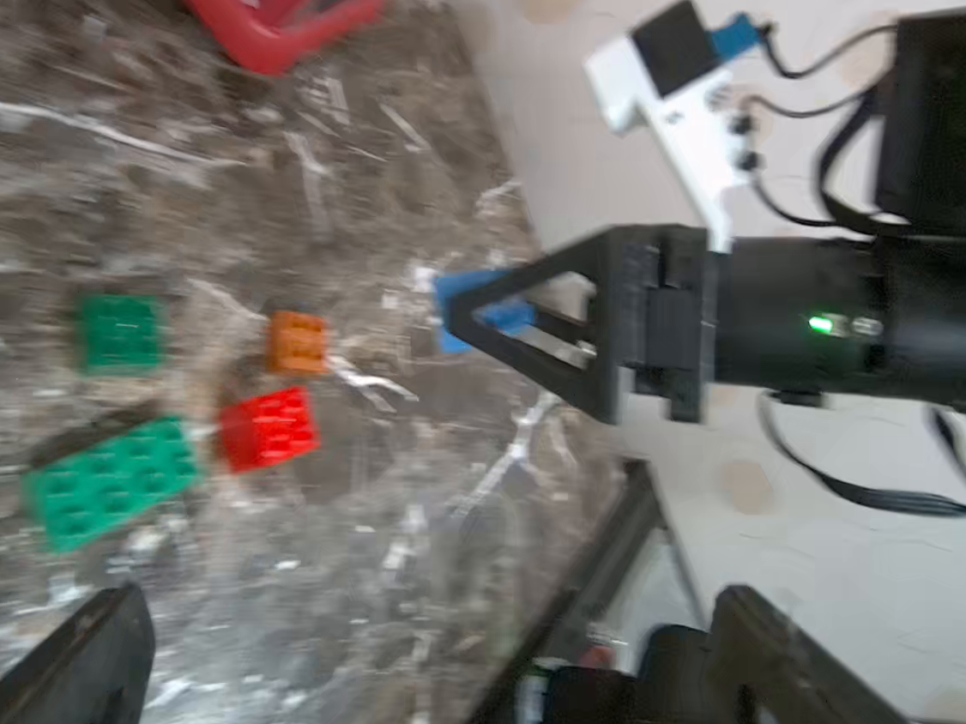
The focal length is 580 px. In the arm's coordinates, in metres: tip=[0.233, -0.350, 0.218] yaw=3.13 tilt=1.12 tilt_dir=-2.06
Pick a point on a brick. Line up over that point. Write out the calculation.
Brick: at (447, 291)
Going straight down, the gripper lands at: (57, 606)
Error right in the image ≈ 0.085 m
Error up in the image ≈ 0.111 m
Image right, in the arm's axes = (cos(yaw), sin(yaw)) = (cos(3.13), sin(3.13)) = (-1.000, 0.012)
Image up, in the arm's axes = (-sin(yaw), cos(yaw)) = (-0.012, -1.000)
Move = error right × image right + error up × image up = 0.085 × (-1.000, 0.012) + 0.111 × (-0.012, -1.000) = (-0.086, -0.110) m
Goal = tip + move = (0.233, -0.350) + (-0.086, -0.110) = (0.147, -0.460) m
Length of the move = √((-0.086)² + (-0.110)²) = 0.140 m
Lined up before moving (within 0.02 m)? 0.140 ≥ 0.02, so no
